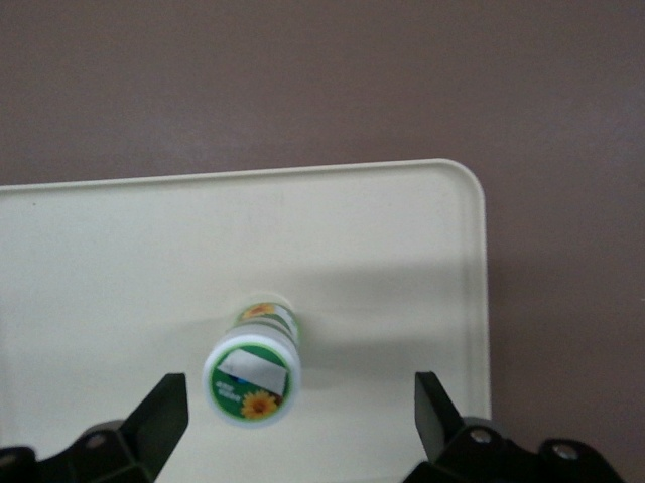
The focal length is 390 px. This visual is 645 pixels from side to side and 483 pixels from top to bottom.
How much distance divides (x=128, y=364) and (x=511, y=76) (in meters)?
0.369

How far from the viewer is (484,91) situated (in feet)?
0.970

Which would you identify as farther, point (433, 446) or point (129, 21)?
point (129, 21)

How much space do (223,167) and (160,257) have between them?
0.083 metres

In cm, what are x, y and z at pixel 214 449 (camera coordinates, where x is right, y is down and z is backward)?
(-9.0, 16.5, -30.6)

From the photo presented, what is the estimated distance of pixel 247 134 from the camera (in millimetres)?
289

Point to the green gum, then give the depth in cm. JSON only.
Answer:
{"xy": [253, 370], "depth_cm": 21.3}

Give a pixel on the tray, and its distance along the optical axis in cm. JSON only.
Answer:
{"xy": [423, 252], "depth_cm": 30.2}

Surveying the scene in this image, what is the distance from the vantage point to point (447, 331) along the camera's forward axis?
0.307 m

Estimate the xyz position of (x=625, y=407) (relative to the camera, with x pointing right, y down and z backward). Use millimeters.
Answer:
(250, 138, -322)

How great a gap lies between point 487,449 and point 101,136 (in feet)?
1.015

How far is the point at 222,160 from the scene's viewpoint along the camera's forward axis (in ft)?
0.951

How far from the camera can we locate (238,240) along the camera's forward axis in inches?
11.58

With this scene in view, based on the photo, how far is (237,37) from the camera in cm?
28.4

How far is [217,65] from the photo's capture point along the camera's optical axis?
0.285 metres

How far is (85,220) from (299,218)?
0.525 feet

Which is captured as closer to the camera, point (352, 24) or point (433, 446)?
point (433, 446)

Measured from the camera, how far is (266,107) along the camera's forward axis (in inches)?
11.36
